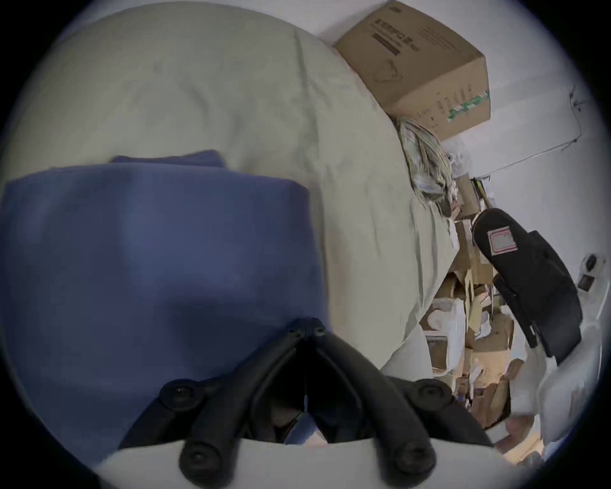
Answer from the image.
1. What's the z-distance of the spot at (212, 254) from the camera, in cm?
I'd estimate 10.0 centimeters.
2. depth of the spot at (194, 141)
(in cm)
About 10.7 centimeters from the camera.
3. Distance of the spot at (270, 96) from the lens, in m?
Roughly 0.166 meters.
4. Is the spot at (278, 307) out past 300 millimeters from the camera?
no
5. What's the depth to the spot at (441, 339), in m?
It's 0.488 meters away.
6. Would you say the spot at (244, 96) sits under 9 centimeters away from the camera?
no
